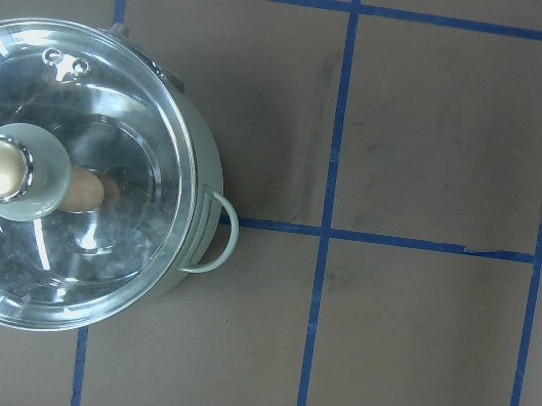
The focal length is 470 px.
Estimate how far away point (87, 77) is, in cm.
39.7
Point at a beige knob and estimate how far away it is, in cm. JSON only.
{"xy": [3, 164], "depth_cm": 30.3}
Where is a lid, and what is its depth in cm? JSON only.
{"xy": [74, 108], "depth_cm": 43.5}
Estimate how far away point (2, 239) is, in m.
0.420
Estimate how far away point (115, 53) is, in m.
0.362
